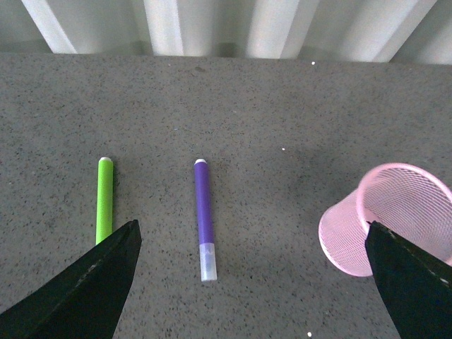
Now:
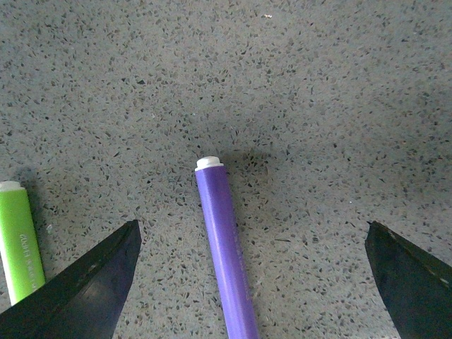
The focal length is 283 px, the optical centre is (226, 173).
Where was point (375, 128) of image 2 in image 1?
[277, 160]
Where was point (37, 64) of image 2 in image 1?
[128, 115]
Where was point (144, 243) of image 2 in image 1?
[164, 195]
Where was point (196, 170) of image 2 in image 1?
[194, 165]
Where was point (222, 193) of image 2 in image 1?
[205, 174]
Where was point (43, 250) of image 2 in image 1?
[113, 193]
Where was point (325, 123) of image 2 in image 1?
[255, 155]
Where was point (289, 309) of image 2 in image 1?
[230, 234]
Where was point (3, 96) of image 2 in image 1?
[110, 125]
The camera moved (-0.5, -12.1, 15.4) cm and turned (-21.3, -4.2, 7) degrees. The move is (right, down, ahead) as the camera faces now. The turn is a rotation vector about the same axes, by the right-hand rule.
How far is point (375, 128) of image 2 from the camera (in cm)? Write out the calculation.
Match in image 1: (277, 160)
Lens distortion: small
Without the rotation = (277, 160) rotated by (21.3, 4.2, -7) degrees = (296, 38)
Disparity in y = 38 - 128 = -90 px
Pixels from centre = 38 - 173 = -135 px
Depth = (focal length * move down - pixels from centre * move ahead) / disparity = (283 * (-12.1) - (-135) * 15.4) / (-90) = (-3424.3 - (-2079)) / (-90) = -1345.3 / (-90) = 14.9 cm
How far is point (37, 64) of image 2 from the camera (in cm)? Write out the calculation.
Match in image 1: (128, 115)
Lens distortion: small
Without the rotation = (128, 115) rotated by (21.3, 4.2, -7) degrees = (124, 8)
Disparity in x = 124 - 37 = 87 px
Pixels from centre = 124 - 226 = -102 px
Depth = (focal length * move right - pixels from centre * move ahead) / disparity = (283 * (-0.5) - (-102) * 15.4) / 87 = (-141.5 - (-1570.8)) / 87 = 1429.3 / 87 = 16.4 cm
